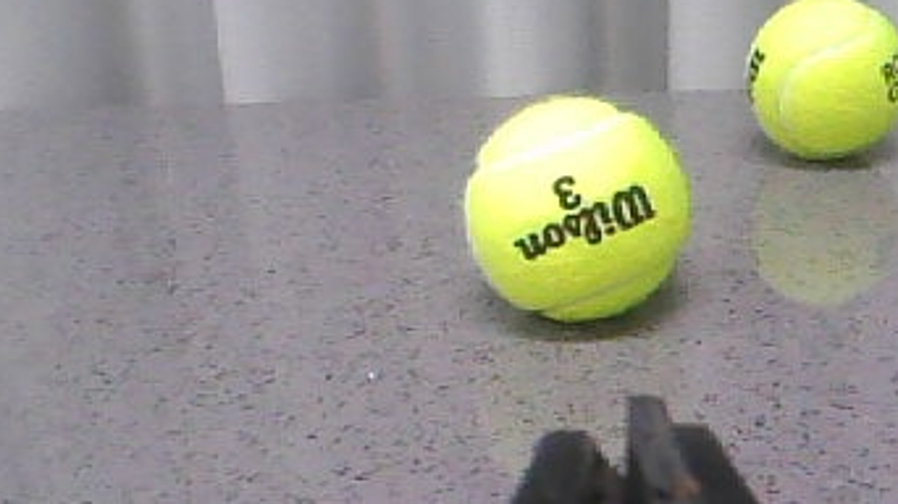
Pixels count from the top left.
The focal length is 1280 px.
- the tennis ball at 578,206 width: 66 millimeters
- the tennis ball at 578,206 distance from lens: 364 millimeters
